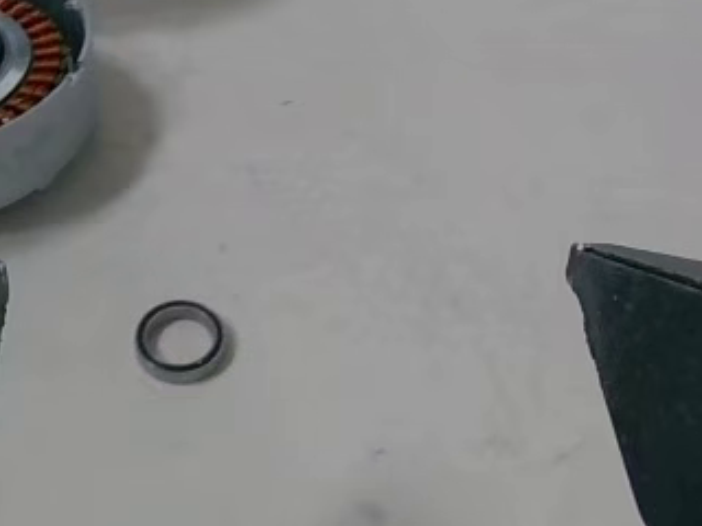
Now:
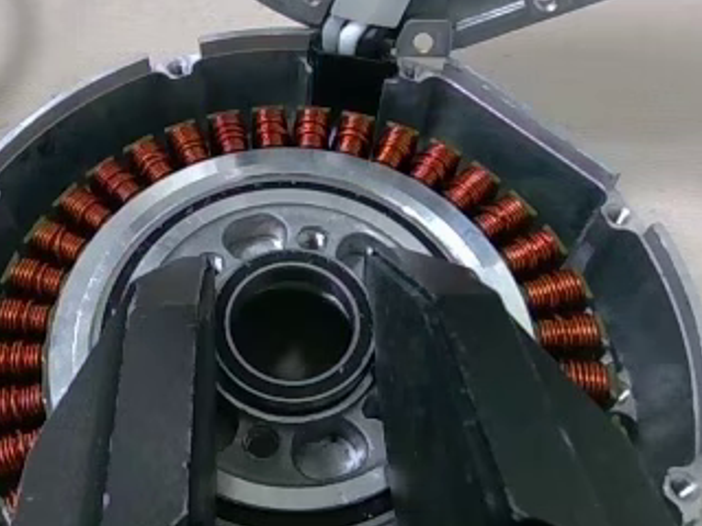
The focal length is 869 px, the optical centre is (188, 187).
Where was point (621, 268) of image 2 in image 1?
[76, 28]
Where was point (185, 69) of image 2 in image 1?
out of view
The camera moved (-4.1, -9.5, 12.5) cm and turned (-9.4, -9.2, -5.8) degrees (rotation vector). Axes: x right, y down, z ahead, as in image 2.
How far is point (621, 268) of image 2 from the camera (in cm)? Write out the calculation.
Same point in image 1: (76, 28)
Lens distortion: small
Corrected for the turn = (76, 28) rotated by (9.4, 9.2, 5.8) degrees = (239, -128)
Parallax in y = -128 - 268 = -396 px
Pixels from centre = -128 - 187 = -315 px
Depth = (focal length · move down - pixels from centre · move ahead) / parallax = (869 · (-9.5) - (-315) · 12.5) / (-396) = (-8255.5 - (-3937.5)) / (-396) = -4318 / (-396) = 10.9 cm
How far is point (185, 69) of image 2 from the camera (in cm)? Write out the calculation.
Same point in image 1: out of view, so can't triangulate
Depth by eye ≈ 12.7 cm
